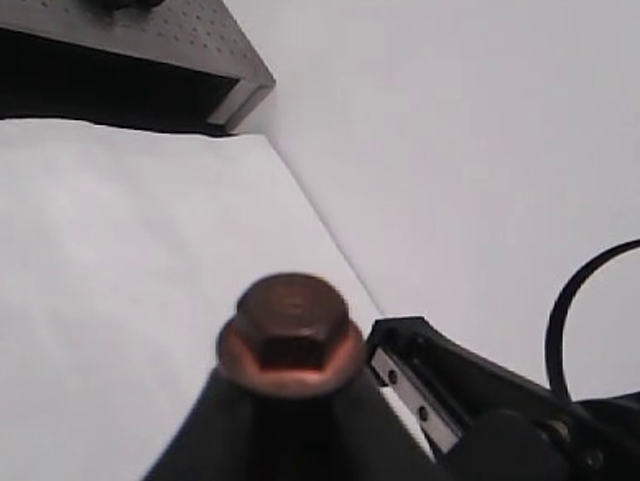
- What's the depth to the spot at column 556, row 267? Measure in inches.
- 31.3 inches
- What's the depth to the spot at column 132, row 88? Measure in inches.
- 31.5 inches
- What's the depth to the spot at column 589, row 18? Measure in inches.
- 29.8 inches
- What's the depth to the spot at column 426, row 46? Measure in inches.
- 33.4 inches
